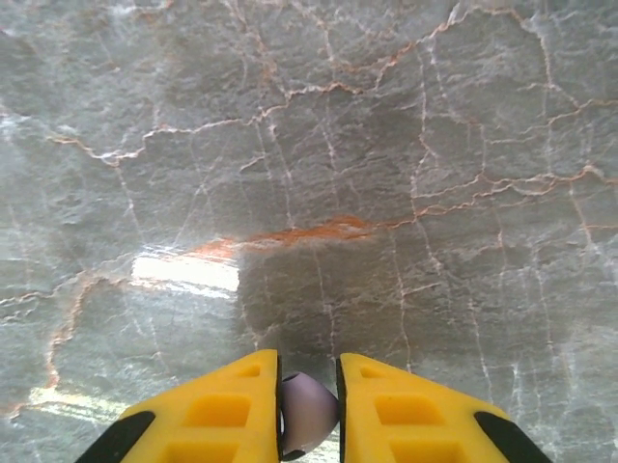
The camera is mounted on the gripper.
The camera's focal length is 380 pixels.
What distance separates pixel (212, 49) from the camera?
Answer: about 8.1 cm
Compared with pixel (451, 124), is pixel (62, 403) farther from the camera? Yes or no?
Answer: yes
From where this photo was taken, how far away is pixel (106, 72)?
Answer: about 8.4 cm
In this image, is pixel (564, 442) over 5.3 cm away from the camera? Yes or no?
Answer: yes
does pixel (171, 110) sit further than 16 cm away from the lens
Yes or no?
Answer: no
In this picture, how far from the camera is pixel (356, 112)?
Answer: about 8.2 cm
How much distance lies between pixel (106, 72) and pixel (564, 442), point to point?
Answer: about 14.7 cm
